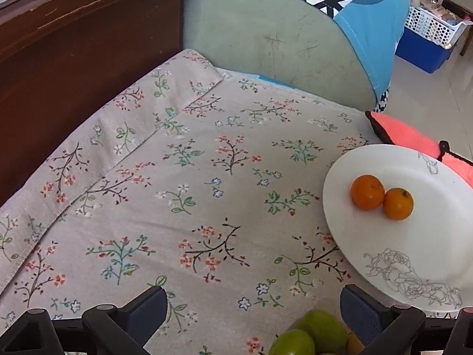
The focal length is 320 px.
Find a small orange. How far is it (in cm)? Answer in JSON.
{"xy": [366, 187], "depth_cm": 27.8}
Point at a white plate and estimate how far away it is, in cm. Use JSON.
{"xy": [435, 260], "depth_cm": 26.3}
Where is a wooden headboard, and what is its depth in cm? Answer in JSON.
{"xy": [2, 91], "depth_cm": 17.8}
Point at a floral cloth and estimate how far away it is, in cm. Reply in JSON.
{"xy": [189, 187], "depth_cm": 28.7}
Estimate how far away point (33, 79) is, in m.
0.204
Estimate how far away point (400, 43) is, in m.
1.459
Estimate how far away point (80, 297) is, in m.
0.209
